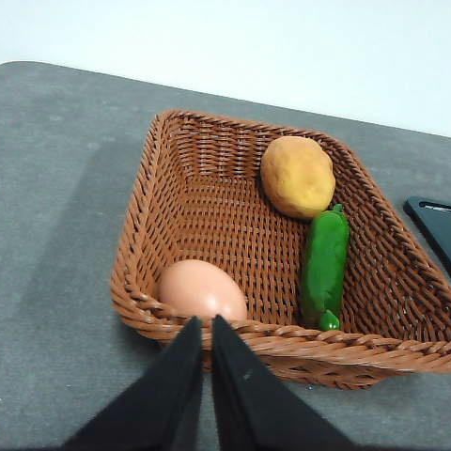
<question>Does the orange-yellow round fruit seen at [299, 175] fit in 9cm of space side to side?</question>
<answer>yes</answer>
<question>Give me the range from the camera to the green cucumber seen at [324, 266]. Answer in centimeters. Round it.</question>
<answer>30cm</answer>
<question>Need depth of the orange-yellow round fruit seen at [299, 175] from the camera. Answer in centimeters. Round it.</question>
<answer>37cm</answer>
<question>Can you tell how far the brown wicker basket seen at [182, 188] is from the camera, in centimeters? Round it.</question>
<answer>40cm</answer>
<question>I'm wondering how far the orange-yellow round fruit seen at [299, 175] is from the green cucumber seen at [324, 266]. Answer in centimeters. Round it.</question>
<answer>10cm</answer>
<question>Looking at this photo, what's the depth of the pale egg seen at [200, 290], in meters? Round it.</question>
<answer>0.24m</answer>
